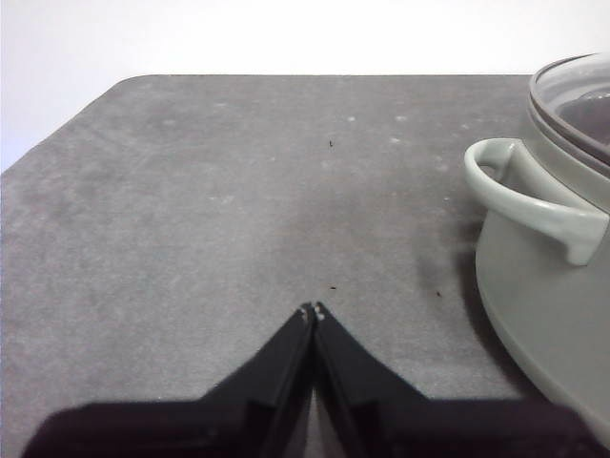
Q: Which has the larger distance to the camera, the spot at pixel 257,32 or the spot at pixel 385,183?
A: spot at pixel 257,32
Q: Guess how far the spot at pixel 250,186 is from the lens. In meters, please. Roughly is fine. Number only.
A: 0.43
Q: i need the depth for the spot at pixel 220,281
In meters, please. Roughly is fine. Number only.
A: 0.31
